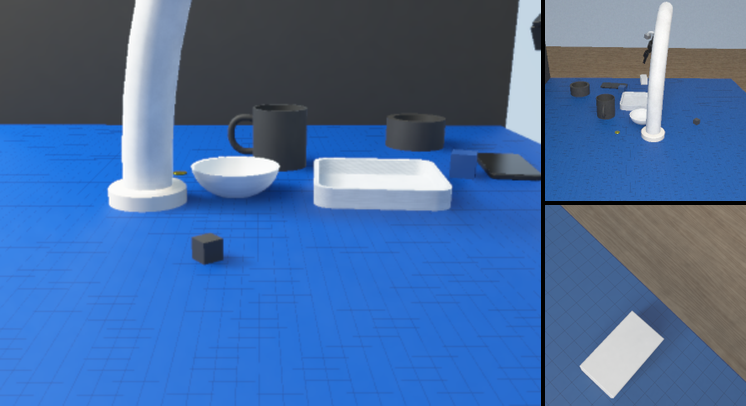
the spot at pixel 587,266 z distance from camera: 28.4 centimetres
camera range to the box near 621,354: 22.3 centimetres
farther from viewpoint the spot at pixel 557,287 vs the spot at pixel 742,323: The spot at pixel 742,323
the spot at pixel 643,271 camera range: 122.4 centimetres
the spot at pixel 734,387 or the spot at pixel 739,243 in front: The spot at pixel 734,387
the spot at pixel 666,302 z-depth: 119.5 centimetres
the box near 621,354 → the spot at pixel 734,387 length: 12.3 centimetres
